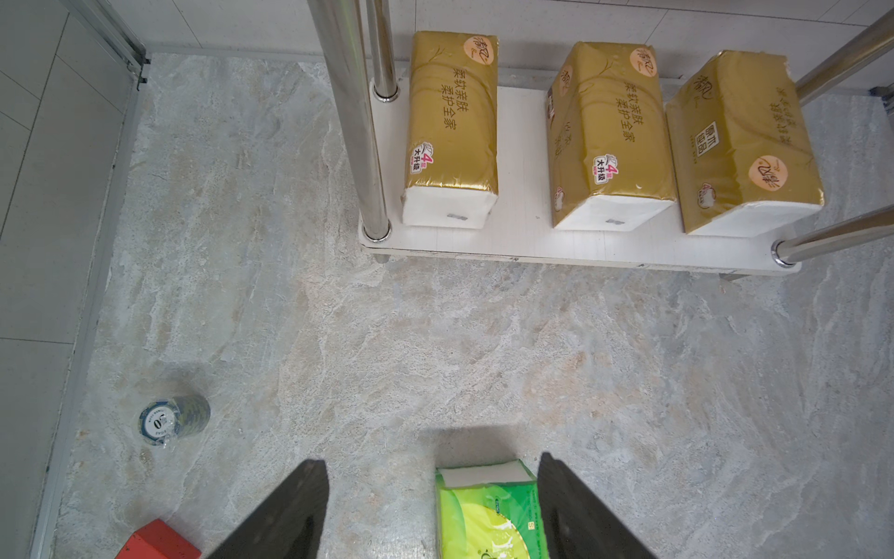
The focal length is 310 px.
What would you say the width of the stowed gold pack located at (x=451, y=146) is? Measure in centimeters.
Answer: roughly 7.5 centimeters
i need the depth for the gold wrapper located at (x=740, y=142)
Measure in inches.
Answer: roughly 11.2 inches
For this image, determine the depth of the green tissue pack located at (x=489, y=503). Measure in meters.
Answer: roughly 0.277 meters
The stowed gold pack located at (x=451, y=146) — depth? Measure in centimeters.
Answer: roughly 25.9 centimeters
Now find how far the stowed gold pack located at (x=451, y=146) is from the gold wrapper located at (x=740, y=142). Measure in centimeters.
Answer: roughly 26.7 centimeters
